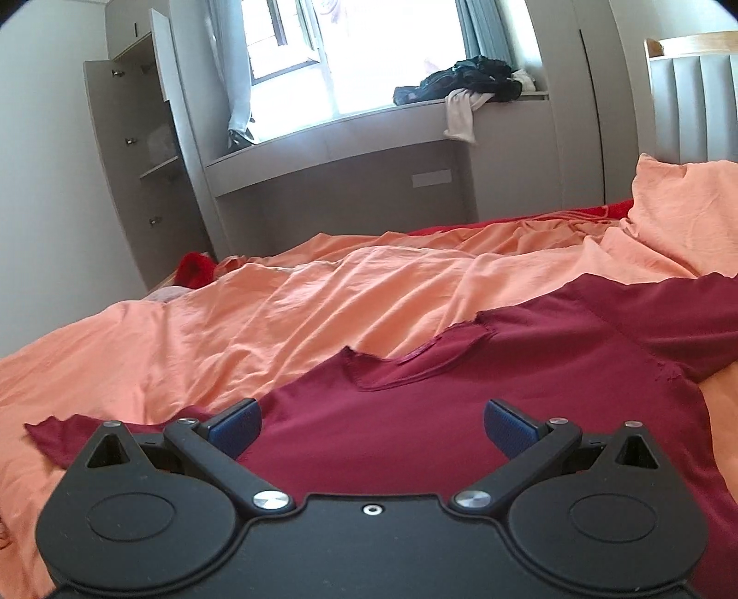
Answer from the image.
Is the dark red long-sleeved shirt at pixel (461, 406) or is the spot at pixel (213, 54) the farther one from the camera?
The spot at pixel (213, 54).
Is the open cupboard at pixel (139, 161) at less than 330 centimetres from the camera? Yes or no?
Yes.
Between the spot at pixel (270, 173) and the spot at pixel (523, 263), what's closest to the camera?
The spot at pixel (523, 263).
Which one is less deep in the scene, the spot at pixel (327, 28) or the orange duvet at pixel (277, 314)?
The orange duvet at pixel (277, 314).
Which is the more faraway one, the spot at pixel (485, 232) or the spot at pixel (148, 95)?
The spot at pixel (148, 95).
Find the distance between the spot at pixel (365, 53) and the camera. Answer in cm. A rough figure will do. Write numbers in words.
One hundred eighty centimetres.
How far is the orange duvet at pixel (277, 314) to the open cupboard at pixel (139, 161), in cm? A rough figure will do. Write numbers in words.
One hundred ninety-one centimetres.
